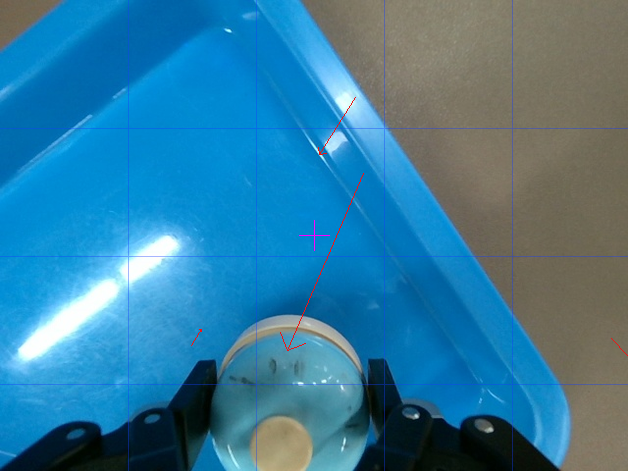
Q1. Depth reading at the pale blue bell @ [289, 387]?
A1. 11.9 centimeters.

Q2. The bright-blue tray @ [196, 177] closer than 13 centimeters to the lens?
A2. No.

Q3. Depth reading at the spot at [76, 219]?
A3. 18.0 centimeters.

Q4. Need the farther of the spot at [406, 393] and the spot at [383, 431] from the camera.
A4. The spot at [406, 393].

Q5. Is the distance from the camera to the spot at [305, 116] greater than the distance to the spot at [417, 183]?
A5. Yes.

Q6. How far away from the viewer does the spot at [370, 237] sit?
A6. 17.6 centimeters.

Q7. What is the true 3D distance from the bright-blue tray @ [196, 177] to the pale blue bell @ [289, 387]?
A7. 10.6 centimeters.

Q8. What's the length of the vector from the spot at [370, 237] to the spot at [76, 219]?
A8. 14.0 centimeters.

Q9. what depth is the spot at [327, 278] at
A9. 17.9 centimeters.

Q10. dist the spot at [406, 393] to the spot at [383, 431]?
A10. 8.4 centimeters.

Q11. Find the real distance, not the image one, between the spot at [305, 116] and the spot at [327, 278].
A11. 7.4 centimeters.

